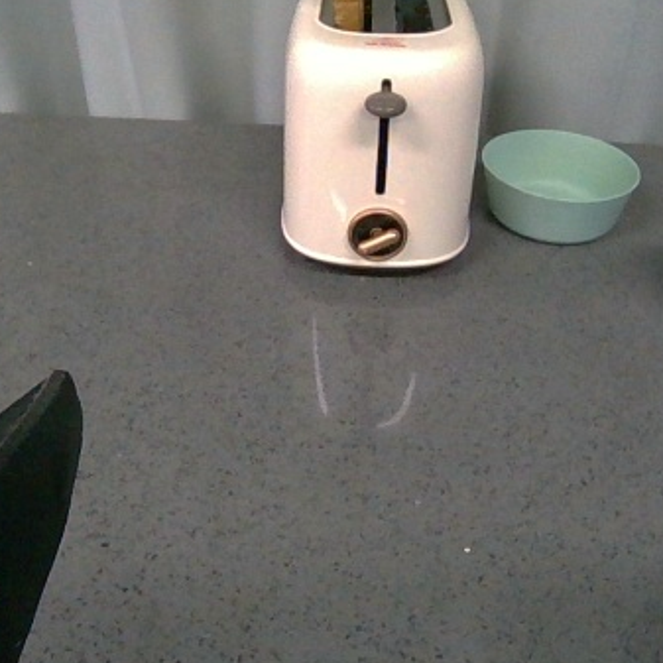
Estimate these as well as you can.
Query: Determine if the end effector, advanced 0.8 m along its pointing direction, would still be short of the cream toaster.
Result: No
